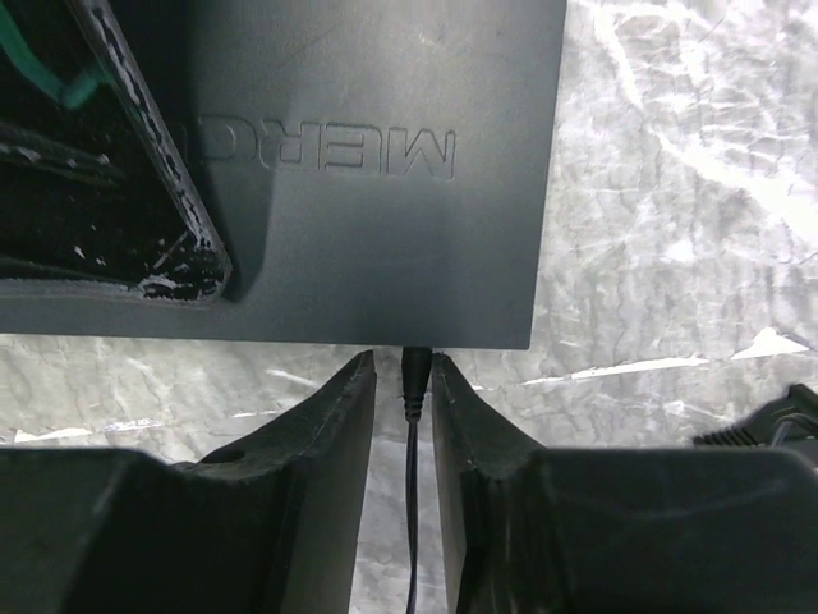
What is the distance that the fingertips are from the switch at (384, 257)? Roughly is fine.
Approx. 4 cm.
How far away from the viewer does the plug at (416, 371) sit? Roughly is fine.
Approx. 14 cm.
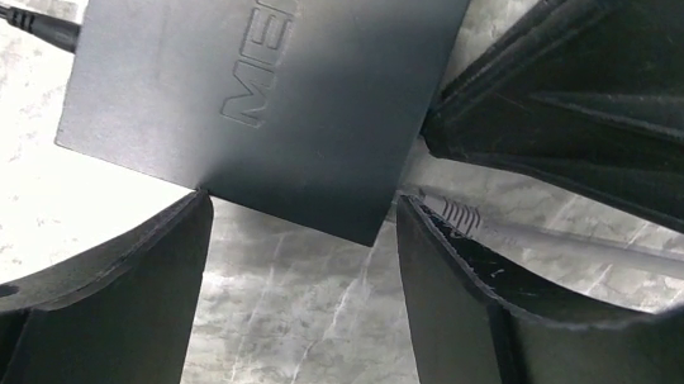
What is the distance that the fingertips are from the thin black lead at (27, 24)? Roughly is fine.
Approx. 11 cm.
How far away from the viewer does the flat matte-black box at (286, 5) sit? Roughly is fine.
Approx. 14 cm.
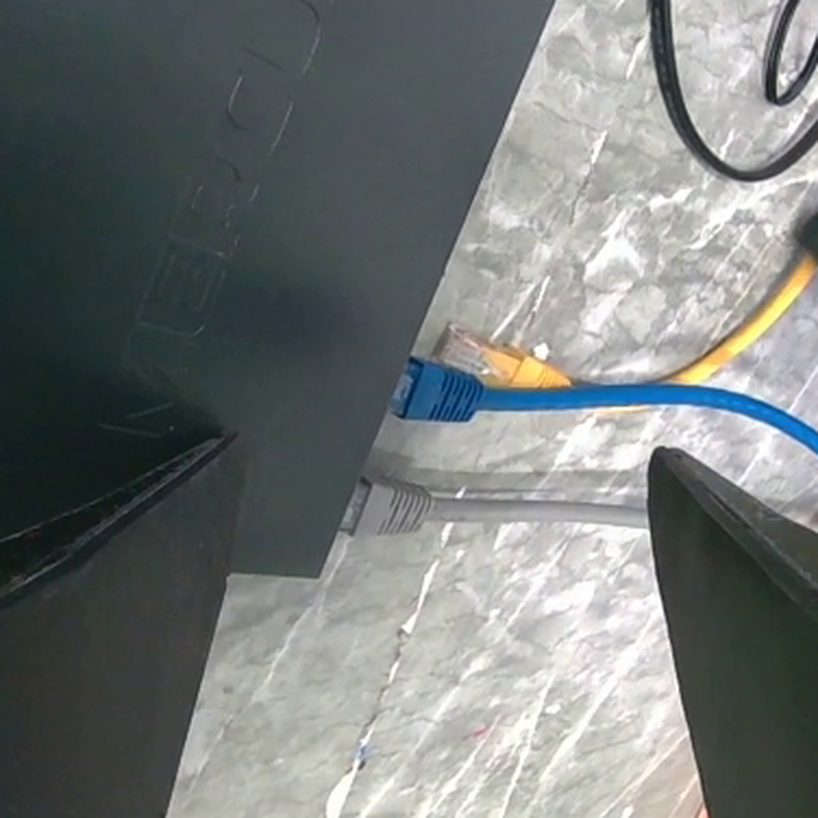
What is the distance that the fingertips are from the black box at (107, 162)? Roughly is fine.
Approx. 7 cm.
How far away from the viewer does the switch at (151, 162) sit? Roughly is fine.
Approx. 13 cm.
